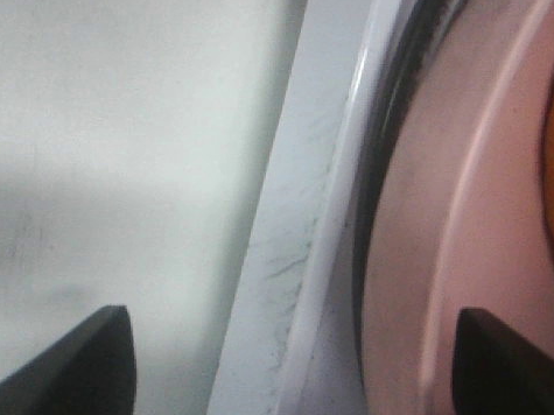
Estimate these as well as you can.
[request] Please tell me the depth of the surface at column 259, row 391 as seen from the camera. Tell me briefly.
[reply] Depth: 5 in.
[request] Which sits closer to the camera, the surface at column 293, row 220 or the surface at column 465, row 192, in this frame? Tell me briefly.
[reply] The surface at column 465, row 192, by the look of it.
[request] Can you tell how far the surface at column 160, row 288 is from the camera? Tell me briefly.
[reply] Looks like 7 in.
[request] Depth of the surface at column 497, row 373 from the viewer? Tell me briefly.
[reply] It's 4 in away.
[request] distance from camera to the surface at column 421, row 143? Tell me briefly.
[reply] Roughly 4 in from the viewpoint.
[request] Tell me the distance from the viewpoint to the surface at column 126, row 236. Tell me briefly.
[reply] Somewhere near 6 in.
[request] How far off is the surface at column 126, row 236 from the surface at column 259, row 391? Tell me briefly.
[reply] approx 2 in
